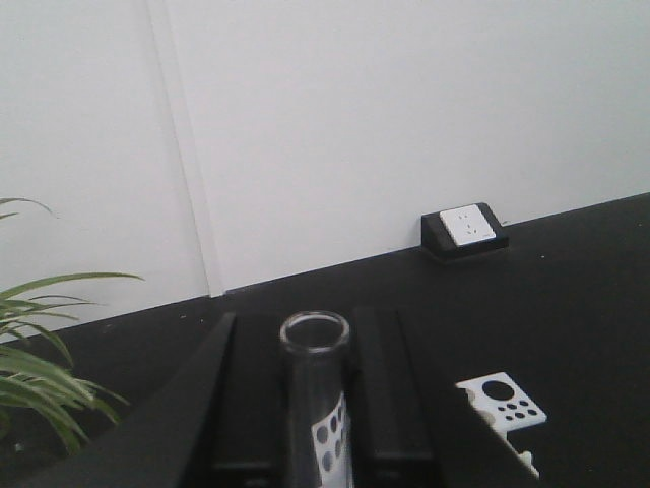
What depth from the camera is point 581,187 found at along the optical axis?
44.45 inches

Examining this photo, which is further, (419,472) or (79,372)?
(79,372)

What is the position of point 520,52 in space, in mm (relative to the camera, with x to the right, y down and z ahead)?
(392, -326, 963)

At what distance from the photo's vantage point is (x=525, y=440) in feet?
1.860

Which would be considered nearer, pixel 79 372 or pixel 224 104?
pixel 79 372

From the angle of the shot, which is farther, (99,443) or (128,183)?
(128,183)

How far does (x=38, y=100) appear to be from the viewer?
73.8 cm

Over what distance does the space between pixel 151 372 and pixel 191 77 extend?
454 mm

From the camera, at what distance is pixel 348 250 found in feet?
3.257

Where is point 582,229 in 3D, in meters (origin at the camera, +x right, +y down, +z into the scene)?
(0.554, 0.012, 1.048)

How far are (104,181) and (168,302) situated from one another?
0.806 ft

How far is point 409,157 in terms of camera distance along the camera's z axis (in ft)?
3.161

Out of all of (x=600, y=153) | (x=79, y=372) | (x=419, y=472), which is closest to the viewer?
(x=419, y=472)

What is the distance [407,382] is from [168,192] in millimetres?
799

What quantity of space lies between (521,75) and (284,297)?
624mm

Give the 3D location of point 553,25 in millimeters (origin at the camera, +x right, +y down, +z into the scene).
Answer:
(455, -378, 967)

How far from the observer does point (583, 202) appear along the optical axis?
45.14 inches

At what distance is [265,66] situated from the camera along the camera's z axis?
0.824 m

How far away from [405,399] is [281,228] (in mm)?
848

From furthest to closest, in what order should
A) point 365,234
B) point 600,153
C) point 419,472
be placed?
point 600,153, point 365,234, point 419,472

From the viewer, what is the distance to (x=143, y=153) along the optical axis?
0.808 metres

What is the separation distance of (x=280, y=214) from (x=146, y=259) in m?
0.247

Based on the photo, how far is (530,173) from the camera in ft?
3.508
